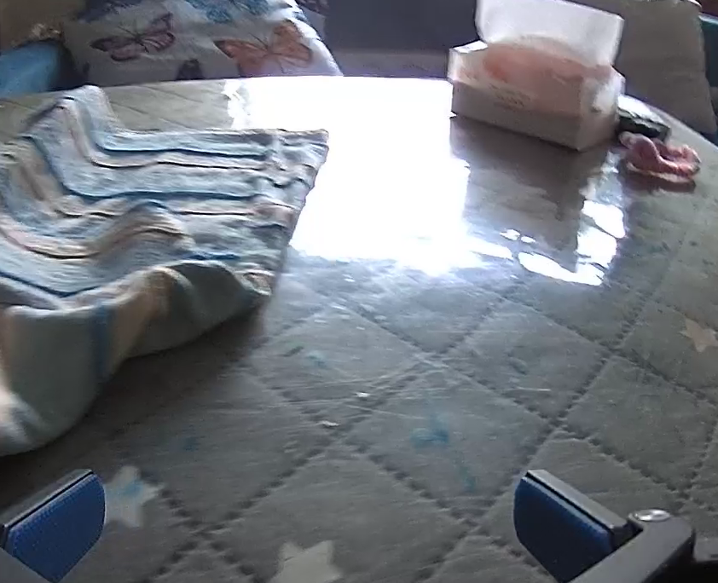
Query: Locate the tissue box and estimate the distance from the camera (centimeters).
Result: (535, 91), 41.6 cm
